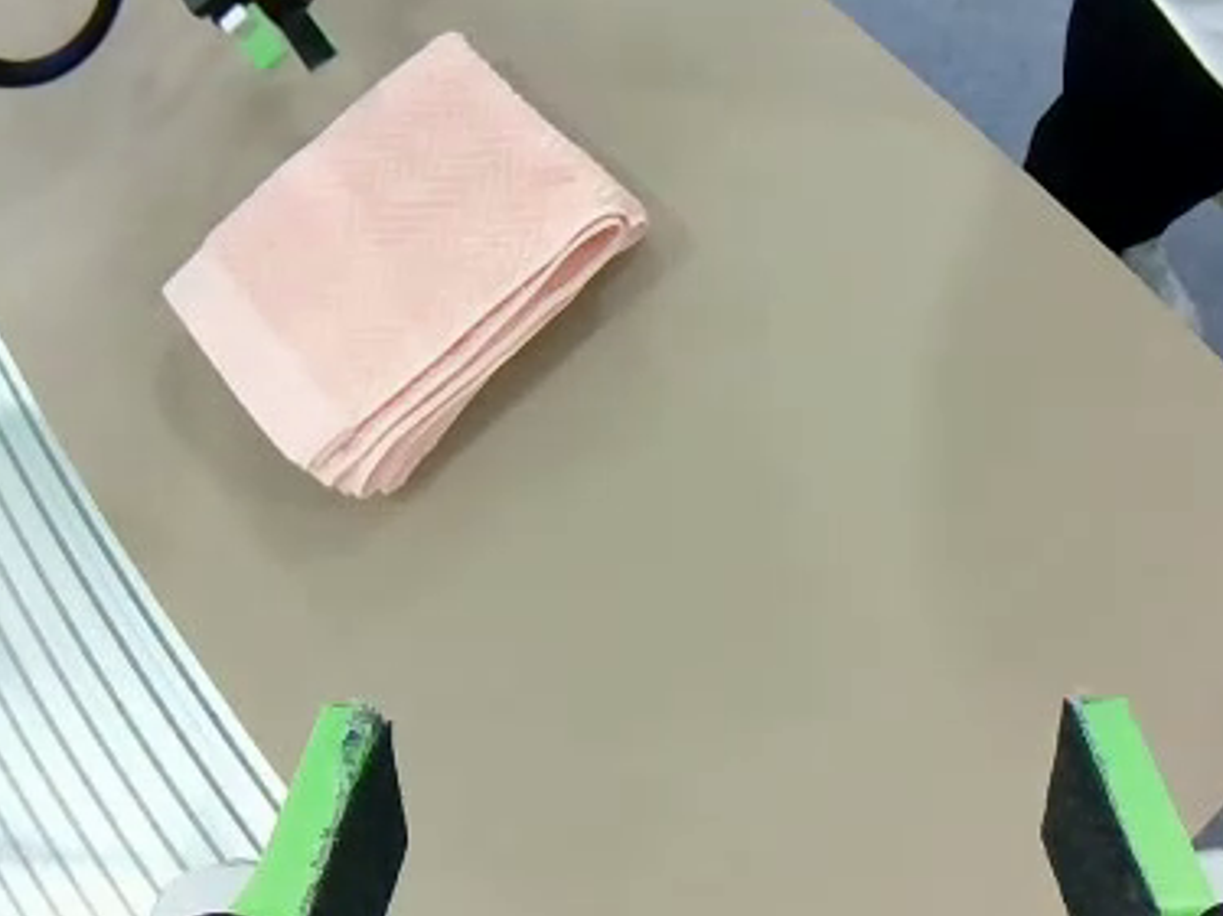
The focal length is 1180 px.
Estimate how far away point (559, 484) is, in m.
0.691
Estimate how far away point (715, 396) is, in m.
0.700
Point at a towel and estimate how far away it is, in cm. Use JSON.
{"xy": [412, 249], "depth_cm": 67.6}
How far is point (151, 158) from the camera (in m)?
0.783
